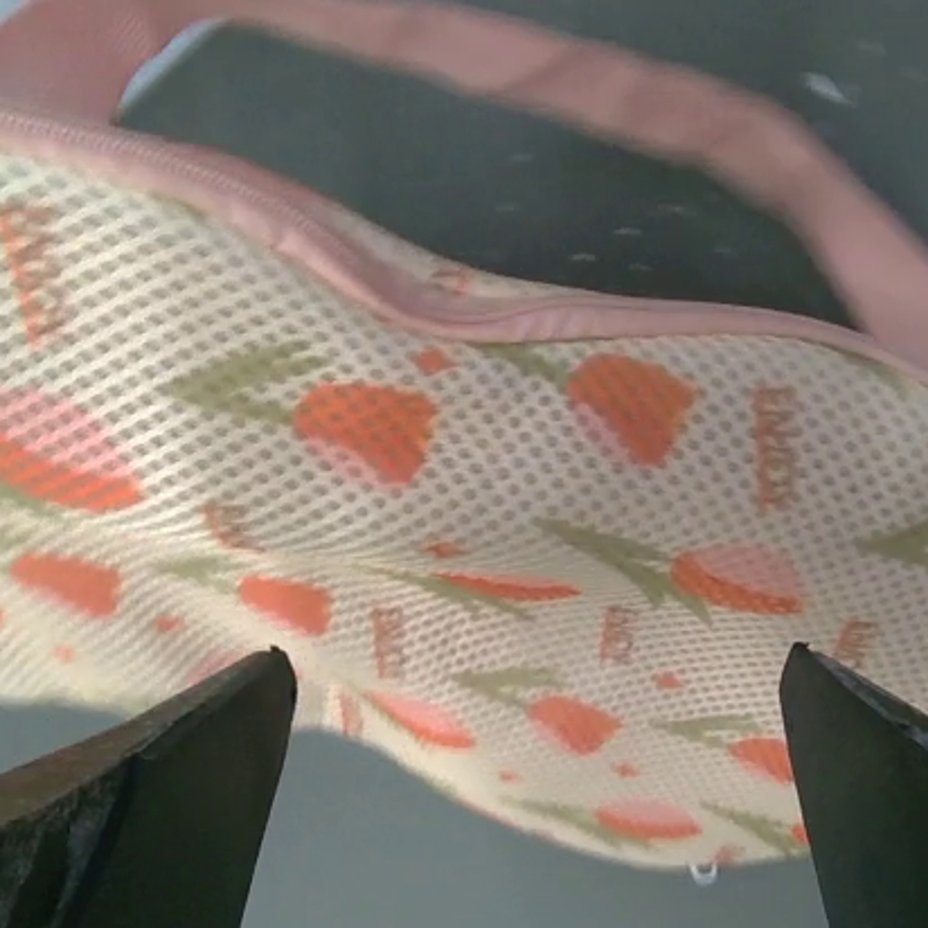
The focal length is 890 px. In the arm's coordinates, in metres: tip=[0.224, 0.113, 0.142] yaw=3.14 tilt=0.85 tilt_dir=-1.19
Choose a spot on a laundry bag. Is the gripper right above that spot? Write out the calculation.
Laundry bag: at (176, 422)
Spot straight below the gripper: (620, 623)
Error right in the picture ~ -0.054 m
Error up in the picture ~ 0.041 m
Picture right, in the arm's axes = (cos(yaw), sin(yaw)) = (cos(3.14), sin(3.14)) = (-1.000, 0.002)
Picture up, in the arm's axes = (-sin(yaw), cos(yaw)) = (-0.002, -1.000)
Move = error right * picture right + error up * picture up = -0.054 * (-1.000, 0.002) + 0.041 * (-0.002, -1.000) = (0.054, -0.041) m
New position = tip + move = (0.224, 0.113) + (0.054, -0.041) = (0.278, 0.072) m
Distance to move = sqrt(0.054**2 + (-0.041)**2) = 0.068 m
Lined up (within 0.02 m)? 0.068 >= 0.02, so no
